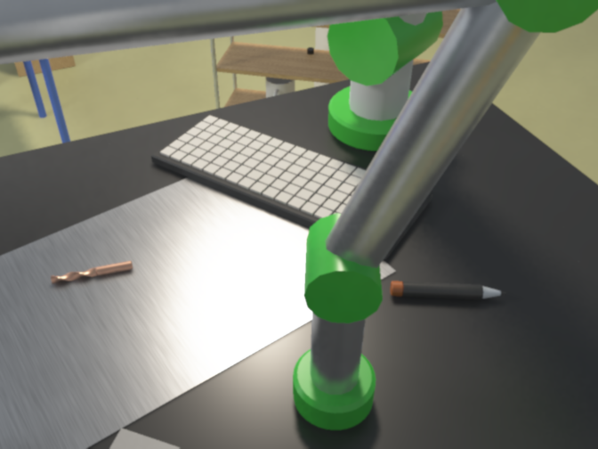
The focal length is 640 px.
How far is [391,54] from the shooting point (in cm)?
79.7

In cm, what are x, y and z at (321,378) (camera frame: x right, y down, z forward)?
(1.9, 13.3, 55.2)

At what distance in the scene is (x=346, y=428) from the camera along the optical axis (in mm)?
571

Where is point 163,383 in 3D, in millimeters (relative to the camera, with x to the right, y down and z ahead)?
(-130, 153, 606)

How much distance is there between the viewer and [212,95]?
2.498m

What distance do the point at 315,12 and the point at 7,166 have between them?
2.246ft

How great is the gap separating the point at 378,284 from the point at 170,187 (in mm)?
450

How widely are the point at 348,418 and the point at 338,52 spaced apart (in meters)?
0.488

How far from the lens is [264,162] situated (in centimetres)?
85.3

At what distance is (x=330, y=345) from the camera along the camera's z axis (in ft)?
1.697

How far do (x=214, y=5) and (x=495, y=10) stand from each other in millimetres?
145

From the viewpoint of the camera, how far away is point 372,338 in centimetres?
65.3

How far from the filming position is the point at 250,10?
1.067 feet

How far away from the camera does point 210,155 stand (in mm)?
863

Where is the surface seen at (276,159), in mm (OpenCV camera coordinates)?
(-31, -87, 856)

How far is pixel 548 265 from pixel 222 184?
1.319 feet

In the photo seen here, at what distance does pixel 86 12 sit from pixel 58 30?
1.9 cm

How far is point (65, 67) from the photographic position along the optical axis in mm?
2665
